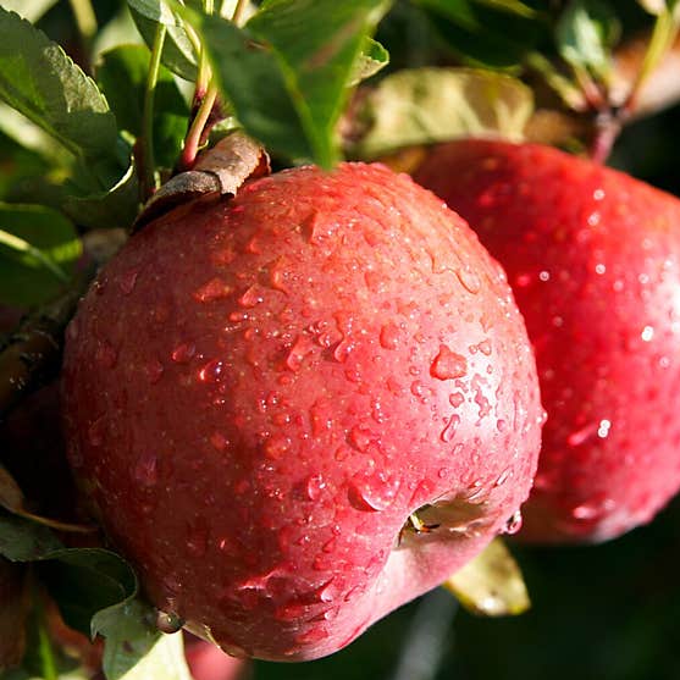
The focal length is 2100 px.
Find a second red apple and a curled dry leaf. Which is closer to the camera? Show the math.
Second red apple: pixel (604, 327), depth ~ 37.9 cm
Curled dry leaf: pixel (209, 176), depth ~ 33.1 cm
Comparison: 33.1 < 37.9
Closer to the camera: curled dry leaf
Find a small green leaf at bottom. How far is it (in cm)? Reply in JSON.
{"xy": [145, 675], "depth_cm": 34.5}
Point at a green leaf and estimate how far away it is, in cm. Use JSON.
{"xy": [444, 108], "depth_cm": 42.1}
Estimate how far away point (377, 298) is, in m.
0.33
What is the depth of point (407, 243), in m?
0.33
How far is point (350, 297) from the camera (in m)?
0.32
